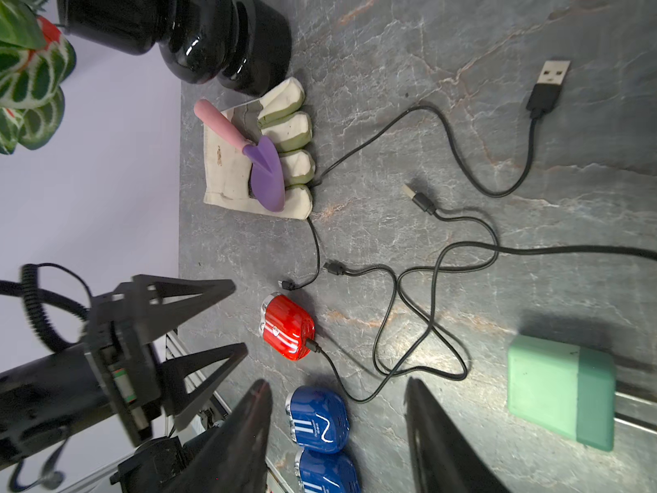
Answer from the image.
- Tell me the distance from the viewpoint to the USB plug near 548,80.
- 157 mm
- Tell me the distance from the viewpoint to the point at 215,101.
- 435 mm
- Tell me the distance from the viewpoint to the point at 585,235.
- 153 mm
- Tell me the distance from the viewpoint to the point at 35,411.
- 185 mm
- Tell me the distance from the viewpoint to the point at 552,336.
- 167 mm
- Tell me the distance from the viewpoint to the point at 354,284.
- 268 mm
